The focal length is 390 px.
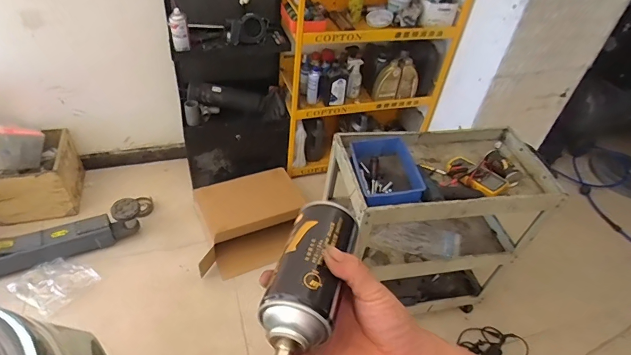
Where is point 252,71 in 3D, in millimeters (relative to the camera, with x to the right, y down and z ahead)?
(-297, -500, 1856)

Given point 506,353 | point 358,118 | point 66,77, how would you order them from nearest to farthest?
point 506,353 → point 66,77 → point 358,118

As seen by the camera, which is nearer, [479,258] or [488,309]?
[479,258]

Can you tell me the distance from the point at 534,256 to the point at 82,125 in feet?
7.478

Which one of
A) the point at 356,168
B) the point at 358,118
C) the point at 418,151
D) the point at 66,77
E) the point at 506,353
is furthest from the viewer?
the point at 358,118

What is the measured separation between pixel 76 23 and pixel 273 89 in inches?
35.10

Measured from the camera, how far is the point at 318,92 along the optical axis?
1998 mm

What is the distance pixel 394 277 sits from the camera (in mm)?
1350

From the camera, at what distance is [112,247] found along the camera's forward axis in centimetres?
178.3

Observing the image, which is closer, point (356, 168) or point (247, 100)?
point (356, 168)

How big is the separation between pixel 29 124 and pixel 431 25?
6.495 feet

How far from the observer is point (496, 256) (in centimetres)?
142.4

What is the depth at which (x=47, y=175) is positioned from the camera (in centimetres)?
175.7

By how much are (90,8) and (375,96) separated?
4.448 ft

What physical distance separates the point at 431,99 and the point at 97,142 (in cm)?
183.3

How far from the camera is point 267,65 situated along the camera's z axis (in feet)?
6.176

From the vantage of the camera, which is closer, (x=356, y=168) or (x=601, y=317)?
(x=356, y=168)

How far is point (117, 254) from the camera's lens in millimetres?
1787

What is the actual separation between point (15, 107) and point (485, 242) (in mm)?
2155

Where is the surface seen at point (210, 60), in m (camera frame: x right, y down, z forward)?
(-0.472, -0.524, 1.768)

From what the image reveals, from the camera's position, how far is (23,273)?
1640mm

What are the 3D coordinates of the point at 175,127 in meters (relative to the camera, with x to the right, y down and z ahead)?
(-0.734, -0.264, 2.068)

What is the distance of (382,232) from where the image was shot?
1.491 m
